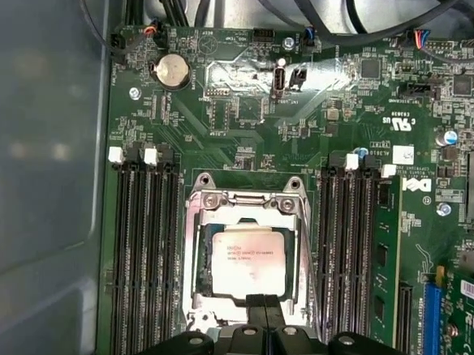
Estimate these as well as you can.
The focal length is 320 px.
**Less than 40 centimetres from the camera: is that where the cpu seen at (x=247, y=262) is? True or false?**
True.

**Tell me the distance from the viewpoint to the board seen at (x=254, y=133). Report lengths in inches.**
7.8 inches.

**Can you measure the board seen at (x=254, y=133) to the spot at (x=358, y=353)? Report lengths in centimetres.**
13.3 centimetres.

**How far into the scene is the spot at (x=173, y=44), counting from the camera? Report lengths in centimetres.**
20.2 centimetres.

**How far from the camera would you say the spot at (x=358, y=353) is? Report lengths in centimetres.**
9.7 centimetres.

